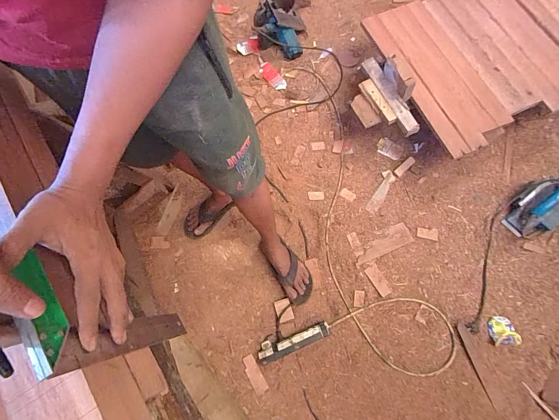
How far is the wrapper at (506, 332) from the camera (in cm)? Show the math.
Endpoints: (488, 335), (520, 335)
Actual size ≈ 10.3 cm
Size in pixels = 520 - 488 = 32 px
Focal length ≈ 310 px
Distance = focal length · actual size / size in pixels = 310 · 10.3 / 32 = 99.8 cm
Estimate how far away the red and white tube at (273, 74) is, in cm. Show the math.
Endpoints: (261, 63), (284, 89)
Actual size ≈ 15.6 cm
Size in pixels = √((284 - 261)² + (89 - 63)²) = 35 px
Distance = focal length · actual size / size in pixels = 310 · 15.6 / 35 = 138.2 cm
